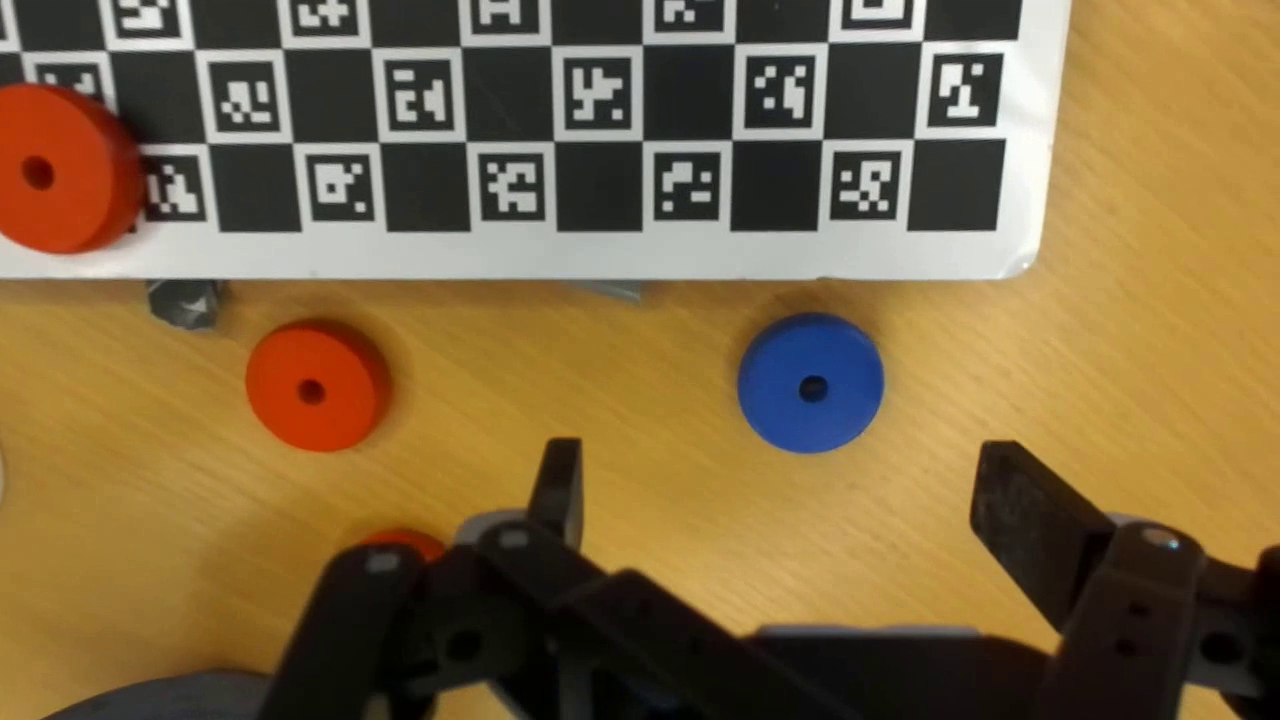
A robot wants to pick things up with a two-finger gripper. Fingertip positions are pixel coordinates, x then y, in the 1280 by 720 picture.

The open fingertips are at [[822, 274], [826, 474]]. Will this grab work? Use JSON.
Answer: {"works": true}

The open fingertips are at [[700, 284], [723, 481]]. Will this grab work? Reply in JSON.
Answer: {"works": false, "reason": "slips"}

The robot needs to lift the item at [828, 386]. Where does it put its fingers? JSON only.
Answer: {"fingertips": [[708, 428], [911, 327]]}

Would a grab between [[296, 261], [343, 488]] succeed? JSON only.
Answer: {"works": true}

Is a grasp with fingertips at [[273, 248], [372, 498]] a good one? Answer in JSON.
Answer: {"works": true}

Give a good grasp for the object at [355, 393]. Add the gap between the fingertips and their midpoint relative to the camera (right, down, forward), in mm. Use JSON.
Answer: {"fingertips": [[204, 368], [446, 398]], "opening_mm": 67, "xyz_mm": [-88, 5, 203]}

